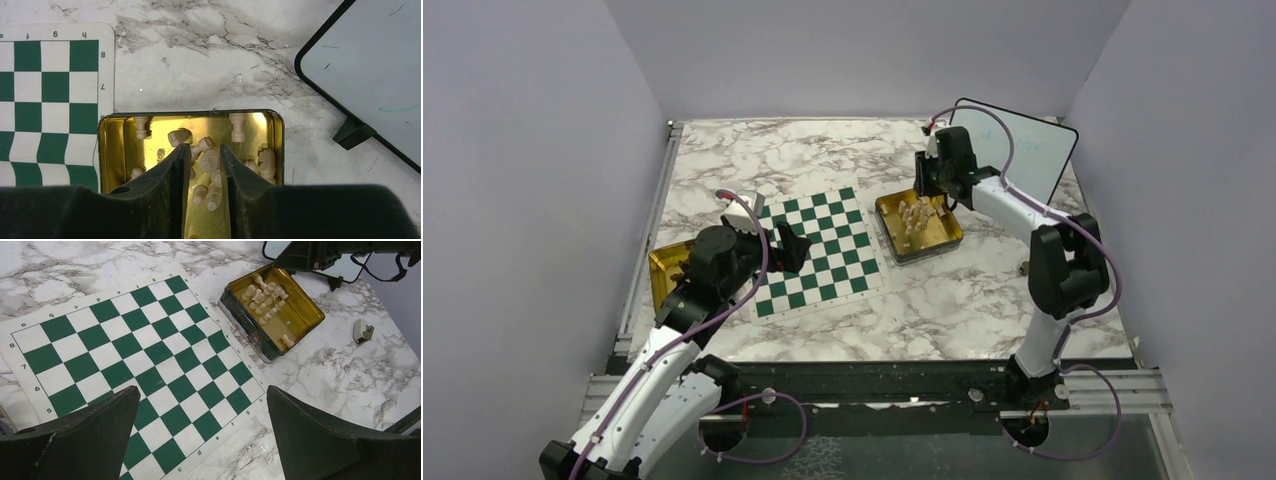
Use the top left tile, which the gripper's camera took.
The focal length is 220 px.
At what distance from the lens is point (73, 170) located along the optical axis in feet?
0.850

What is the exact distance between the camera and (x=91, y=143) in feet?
0.839

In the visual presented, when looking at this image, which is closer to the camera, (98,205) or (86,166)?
(98,205)

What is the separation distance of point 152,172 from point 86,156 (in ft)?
0.669

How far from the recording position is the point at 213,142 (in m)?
0.239

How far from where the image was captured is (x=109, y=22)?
249 millimetres

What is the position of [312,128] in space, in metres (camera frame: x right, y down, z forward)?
(0.108, 0.009, 0.230)

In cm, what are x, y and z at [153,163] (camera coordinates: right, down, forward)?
(-6.6, 4.8, 24.7)

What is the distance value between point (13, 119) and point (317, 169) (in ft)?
1.204

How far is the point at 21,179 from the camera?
0.880ft

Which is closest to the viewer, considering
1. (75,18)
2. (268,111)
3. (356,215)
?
(356,215)

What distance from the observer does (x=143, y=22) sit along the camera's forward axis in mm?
245

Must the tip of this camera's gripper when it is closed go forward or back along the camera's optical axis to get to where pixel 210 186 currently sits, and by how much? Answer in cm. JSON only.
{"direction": "forward", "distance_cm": 8.5}

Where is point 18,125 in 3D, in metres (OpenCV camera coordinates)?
(-0.241, 0.007, 0.266)

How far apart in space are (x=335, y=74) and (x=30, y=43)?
34.2cm

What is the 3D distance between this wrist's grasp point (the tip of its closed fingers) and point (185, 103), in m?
0.104

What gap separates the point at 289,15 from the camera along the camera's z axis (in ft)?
0.749

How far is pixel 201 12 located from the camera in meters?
0.238

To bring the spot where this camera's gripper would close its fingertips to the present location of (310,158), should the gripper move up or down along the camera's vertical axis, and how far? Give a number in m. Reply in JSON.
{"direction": "down", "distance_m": 0.022}

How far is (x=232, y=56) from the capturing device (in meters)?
0.236

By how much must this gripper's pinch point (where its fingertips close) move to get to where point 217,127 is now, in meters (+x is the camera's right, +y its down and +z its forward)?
(0.012, -0.011, 0.089)

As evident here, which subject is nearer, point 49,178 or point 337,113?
point 337,113

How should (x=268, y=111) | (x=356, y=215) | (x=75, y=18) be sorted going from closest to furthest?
(x=356, y=215) < (x=268, y=111) < (x=75, y=18)

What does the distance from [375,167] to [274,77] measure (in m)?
0.143

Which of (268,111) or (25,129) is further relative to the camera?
(25,129)

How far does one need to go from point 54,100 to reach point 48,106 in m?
0.012

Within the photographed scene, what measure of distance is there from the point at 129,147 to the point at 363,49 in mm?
241
